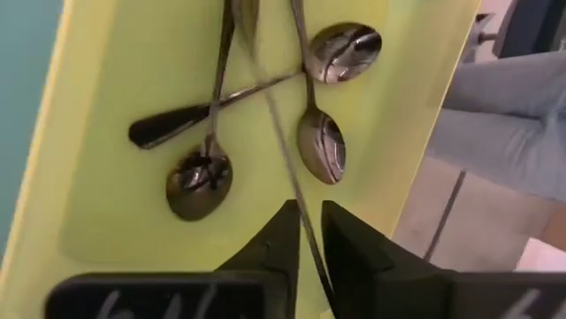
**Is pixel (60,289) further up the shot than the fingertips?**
No.

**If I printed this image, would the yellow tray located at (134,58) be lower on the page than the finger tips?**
No.

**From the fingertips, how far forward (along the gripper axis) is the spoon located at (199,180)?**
6.9 centimeters.

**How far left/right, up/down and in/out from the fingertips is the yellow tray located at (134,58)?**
9.0 centimeters to the left; 5.5 centimeters up; 6.4 centimeters forward.

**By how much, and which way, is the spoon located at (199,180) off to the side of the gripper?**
6.5 centimeters to the left.

